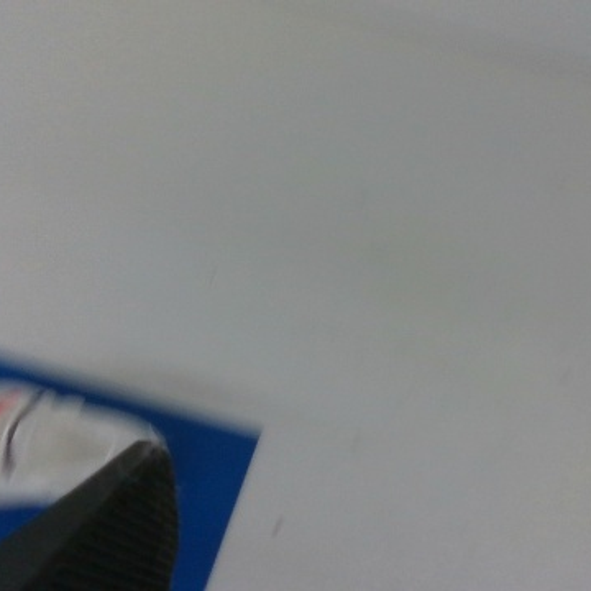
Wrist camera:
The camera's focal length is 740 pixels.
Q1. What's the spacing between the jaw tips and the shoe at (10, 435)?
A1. 13.3 inches

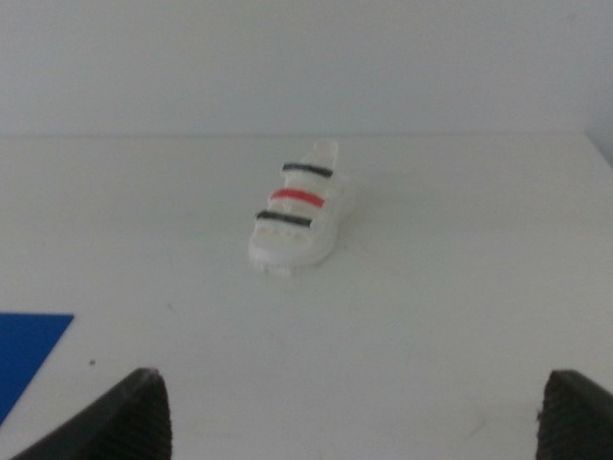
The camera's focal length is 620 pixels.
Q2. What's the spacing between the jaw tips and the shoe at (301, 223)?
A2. 12.3 inches

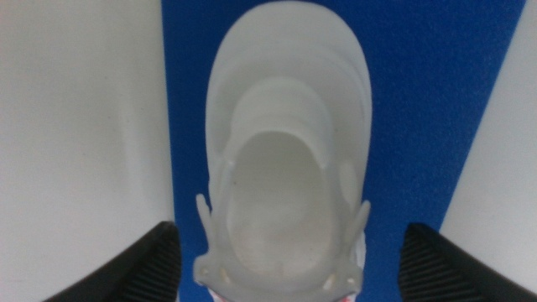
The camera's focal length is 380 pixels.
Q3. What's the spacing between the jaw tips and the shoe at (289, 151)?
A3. 1.4 inches

